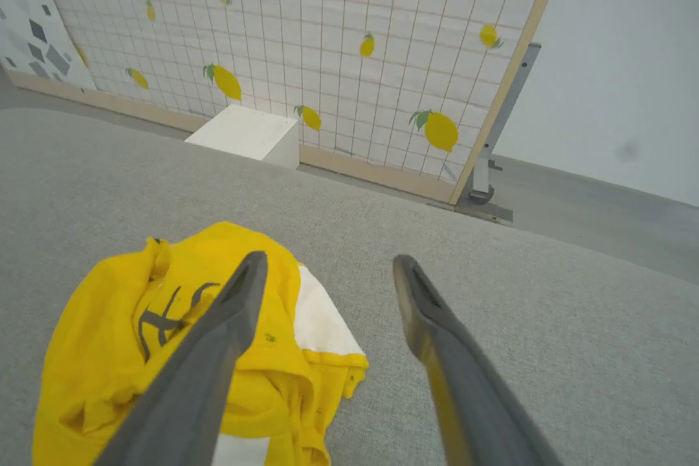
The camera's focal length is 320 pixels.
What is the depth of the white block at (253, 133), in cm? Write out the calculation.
Actual size ≈ 25.1 cm
Endpoints: (207, 122), (298, 145)
Size in pixels = sqrt((298 - 207)^2 + (145 - 122)^2) = 94 px
Distance from the camera = focal length * actual size / size in pixels = 320 * 25.1 / 94 = 85.4 cm
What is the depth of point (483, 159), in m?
0.902
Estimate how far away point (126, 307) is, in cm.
17.3
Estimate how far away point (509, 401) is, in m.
0.061
